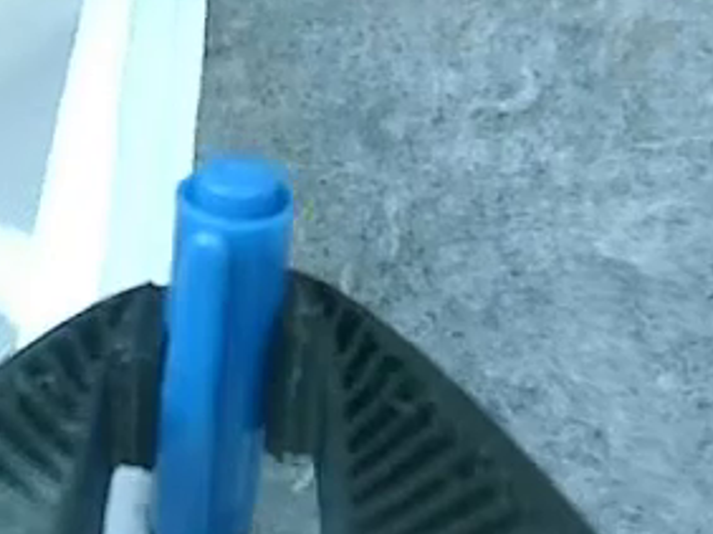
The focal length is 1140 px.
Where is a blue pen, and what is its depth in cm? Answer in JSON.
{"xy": [233, 218], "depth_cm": 11.5}
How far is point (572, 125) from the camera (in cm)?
24.1
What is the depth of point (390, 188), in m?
0.25
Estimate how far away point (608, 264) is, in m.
0.24
